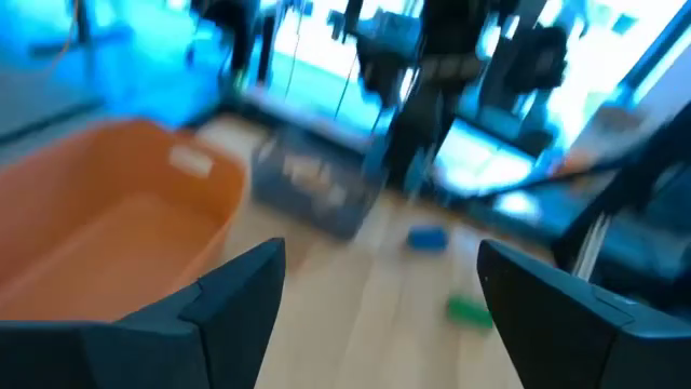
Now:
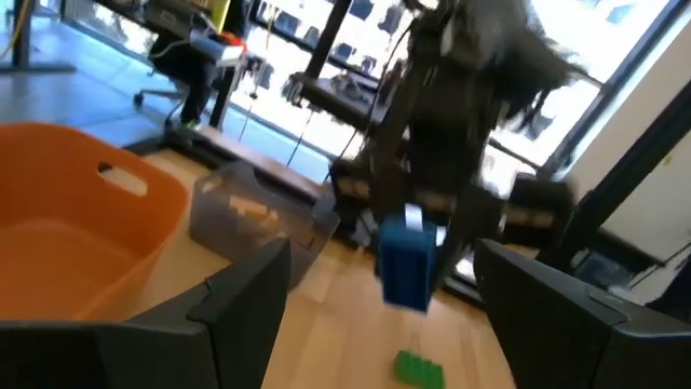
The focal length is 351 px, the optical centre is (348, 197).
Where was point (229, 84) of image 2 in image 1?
[271, 29]
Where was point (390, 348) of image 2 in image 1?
[443, 289]
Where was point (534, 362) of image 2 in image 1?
on the gripper
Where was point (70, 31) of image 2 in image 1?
out of view
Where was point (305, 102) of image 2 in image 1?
[349, 38]
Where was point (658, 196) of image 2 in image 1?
out of view
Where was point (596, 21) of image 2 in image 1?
out of view
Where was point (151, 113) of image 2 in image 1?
[203, 69]
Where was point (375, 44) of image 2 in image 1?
out of view
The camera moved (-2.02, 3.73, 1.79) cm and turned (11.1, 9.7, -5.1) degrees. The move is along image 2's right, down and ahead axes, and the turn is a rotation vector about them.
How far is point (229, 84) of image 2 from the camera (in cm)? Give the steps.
In image 1: (271, 29)
Lens distortion: small
With the camera's turn undone = (271, 29) rotated by (-11.1, -9.7, 5.1) degrees = (226, 92)
Parallax in y = 92 - 84 = 8 px, too small to triangulate
Depth ≈ 219.3 cm
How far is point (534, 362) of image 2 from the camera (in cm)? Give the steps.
In image 1: it moves with the camera, so can't triangulate
Depth ≈ 7.5 cm
